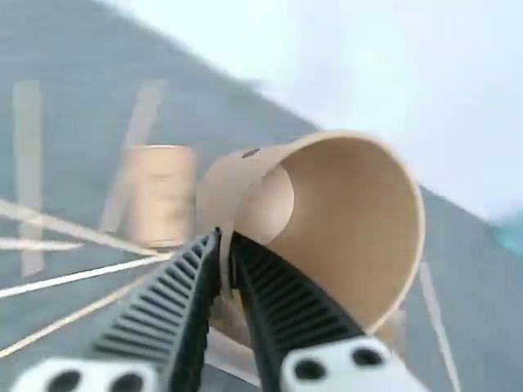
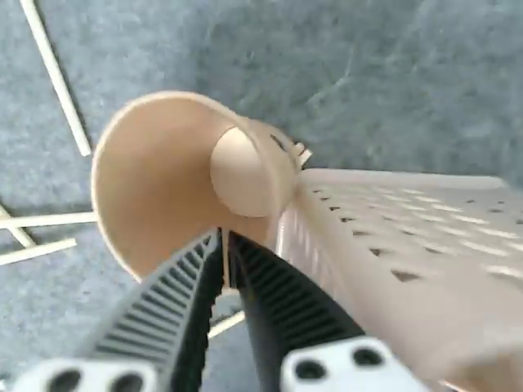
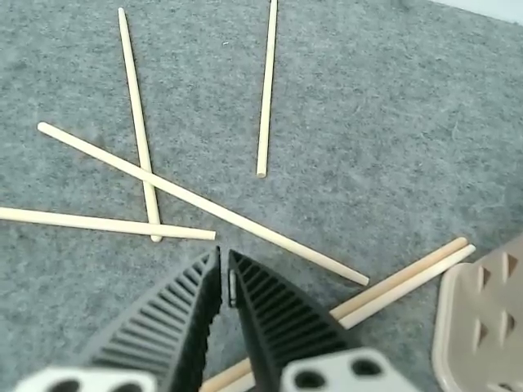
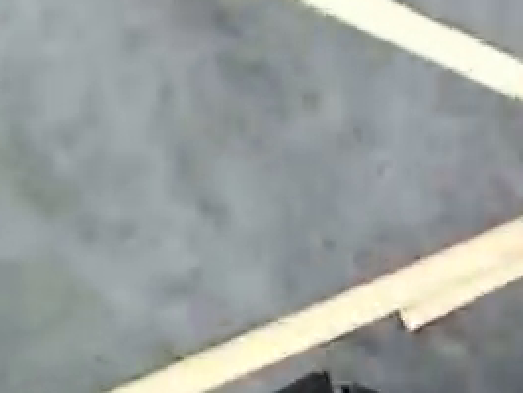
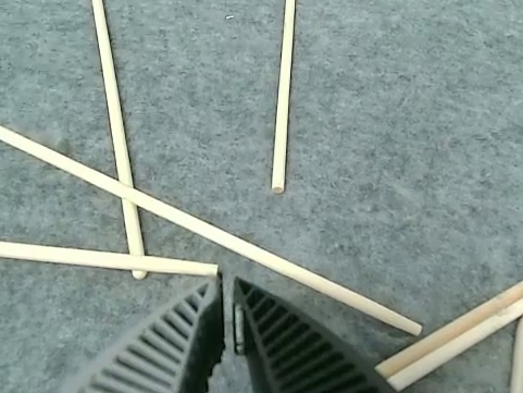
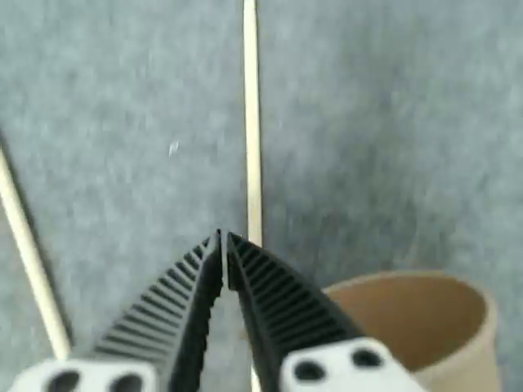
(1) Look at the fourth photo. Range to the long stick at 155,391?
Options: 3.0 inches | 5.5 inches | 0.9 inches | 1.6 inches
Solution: 5.5 inches
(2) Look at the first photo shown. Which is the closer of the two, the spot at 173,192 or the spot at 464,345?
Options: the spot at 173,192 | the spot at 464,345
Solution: the spot at 173,192
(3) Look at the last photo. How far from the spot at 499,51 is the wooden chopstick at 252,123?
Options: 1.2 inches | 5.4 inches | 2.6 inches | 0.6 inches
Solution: 5.4 inches
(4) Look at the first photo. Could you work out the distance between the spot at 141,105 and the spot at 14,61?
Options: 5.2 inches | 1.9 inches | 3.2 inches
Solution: 5.2 inches
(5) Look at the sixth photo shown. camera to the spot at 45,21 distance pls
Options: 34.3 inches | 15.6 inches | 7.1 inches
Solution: 7.1 inches
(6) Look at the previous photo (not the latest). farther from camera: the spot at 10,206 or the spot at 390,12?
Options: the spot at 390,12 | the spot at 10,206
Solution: the spot at 390,12
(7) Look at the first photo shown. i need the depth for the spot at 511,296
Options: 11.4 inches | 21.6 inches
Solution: 21.6 inches
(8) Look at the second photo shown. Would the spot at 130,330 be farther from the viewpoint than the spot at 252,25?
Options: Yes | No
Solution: No
